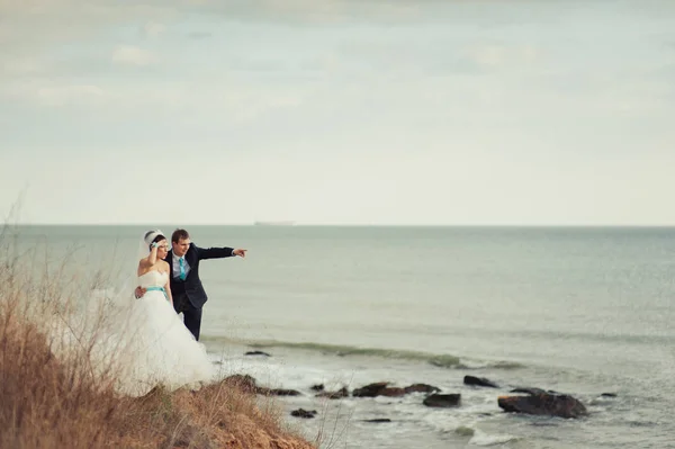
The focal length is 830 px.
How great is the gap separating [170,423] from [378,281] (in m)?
62.6

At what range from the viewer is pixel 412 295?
5650 cm

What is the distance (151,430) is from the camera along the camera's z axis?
8133 mm

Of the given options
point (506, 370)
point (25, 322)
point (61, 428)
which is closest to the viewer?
point (61, 428)

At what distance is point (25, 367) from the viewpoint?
699 cm

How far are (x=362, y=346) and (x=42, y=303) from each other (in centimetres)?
2414

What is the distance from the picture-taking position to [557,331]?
37.4 metres

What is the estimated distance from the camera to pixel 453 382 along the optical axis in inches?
933

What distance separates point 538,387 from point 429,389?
3.83 m

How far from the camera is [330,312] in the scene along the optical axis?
45.2 m

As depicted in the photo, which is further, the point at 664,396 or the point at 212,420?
the point at 664,396

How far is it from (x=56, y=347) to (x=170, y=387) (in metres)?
2.04

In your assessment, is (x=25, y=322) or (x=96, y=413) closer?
(x=96, y=413)

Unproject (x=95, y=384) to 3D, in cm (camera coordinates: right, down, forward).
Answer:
(-212, 140, 724)

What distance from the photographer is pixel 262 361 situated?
86.4ft

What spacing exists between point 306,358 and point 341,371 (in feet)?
11.2

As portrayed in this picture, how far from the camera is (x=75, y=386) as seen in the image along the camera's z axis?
7.15m

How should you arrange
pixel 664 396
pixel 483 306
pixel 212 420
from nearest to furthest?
pixel 212 420 → pixel 664 396 → pixel 483 306

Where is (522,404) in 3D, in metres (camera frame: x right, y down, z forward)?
(4.29, 4.17, 19.19)

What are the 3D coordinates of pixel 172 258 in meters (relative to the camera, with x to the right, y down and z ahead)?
(-2.23, 0.46, 11.21)

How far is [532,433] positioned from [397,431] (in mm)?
2868

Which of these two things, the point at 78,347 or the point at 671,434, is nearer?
the point at 78,347

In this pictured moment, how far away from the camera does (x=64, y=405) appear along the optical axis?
686cm
